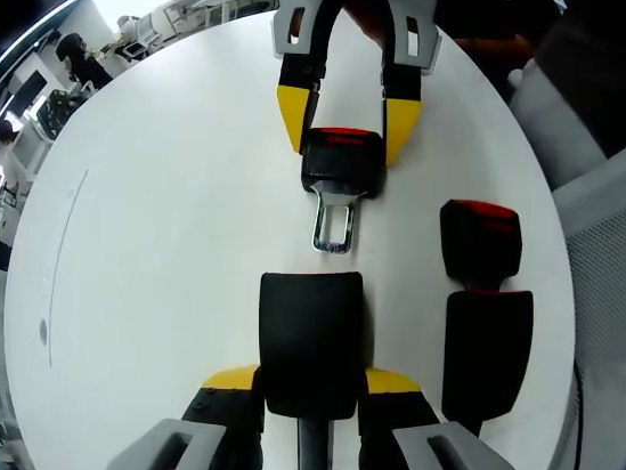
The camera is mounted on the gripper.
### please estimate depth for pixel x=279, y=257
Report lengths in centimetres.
14.9cm.

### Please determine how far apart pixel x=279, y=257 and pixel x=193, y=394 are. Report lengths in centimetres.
11.3cm.

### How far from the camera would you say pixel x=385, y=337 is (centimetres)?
12.4cm.

